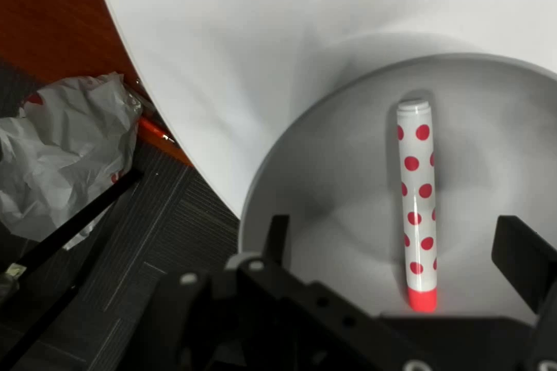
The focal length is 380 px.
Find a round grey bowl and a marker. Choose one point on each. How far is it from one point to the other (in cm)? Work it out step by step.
Round grey bowl: pixel (322, 180), depth ≈ 21.0 cm
Marker: pixel (419, 205), depth ≈ 21.0 cm
Gap across the image ≈ 5.6 cm
Depth gap = 21.0 - 21.0 = 0.0 cm
Total distance = √(gap across the image² + depth gap²) = √(5.6² + 0.0²) = 5.6 cm
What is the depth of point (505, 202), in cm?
22.2
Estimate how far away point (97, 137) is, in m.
0.786
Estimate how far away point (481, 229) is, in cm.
23.1
